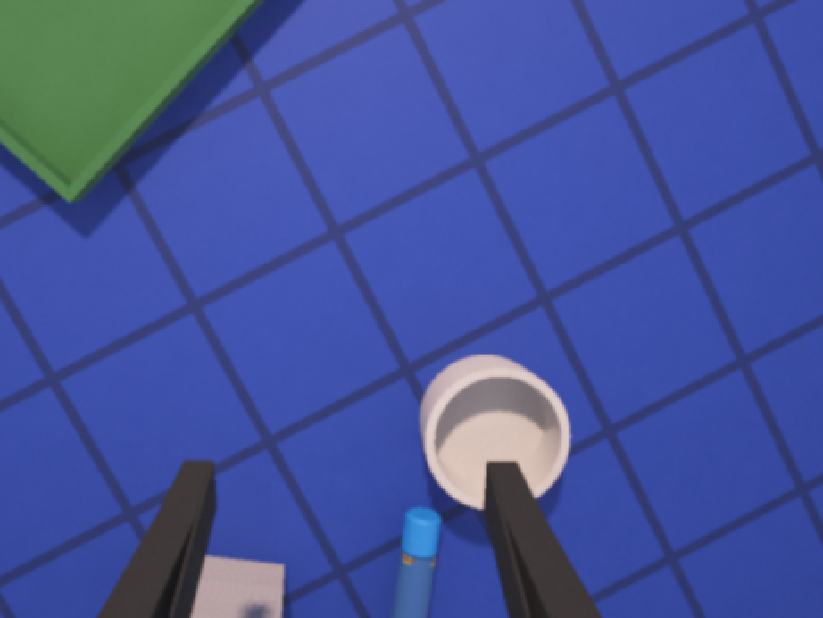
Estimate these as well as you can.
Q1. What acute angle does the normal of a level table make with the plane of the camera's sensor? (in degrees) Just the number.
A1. 77

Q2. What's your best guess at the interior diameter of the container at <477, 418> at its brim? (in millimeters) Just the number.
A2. 40

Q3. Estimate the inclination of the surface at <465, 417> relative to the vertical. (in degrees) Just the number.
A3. 90

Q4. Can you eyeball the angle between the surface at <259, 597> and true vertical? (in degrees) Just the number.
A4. 0

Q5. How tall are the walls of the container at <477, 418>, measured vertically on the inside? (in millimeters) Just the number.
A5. 16

